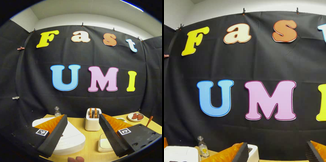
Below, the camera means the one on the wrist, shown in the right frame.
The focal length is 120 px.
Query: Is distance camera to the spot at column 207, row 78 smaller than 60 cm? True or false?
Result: false
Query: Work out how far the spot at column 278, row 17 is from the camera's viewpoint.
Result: about 86.6 cm
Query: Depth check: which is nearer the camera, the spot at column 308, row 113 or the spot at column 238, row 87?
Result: the spot at column 308, row 113
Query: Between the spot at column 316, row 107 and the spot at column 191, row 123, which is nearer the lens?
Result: the spot at column 316, row 107
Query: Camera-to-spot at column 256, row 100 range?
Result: about 79.8 cm
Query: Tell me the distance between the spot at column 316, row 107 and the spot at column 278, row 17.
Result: about 90.1 cm
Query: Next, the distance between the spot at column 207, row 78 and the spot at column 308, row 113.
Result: about 82.4 cm
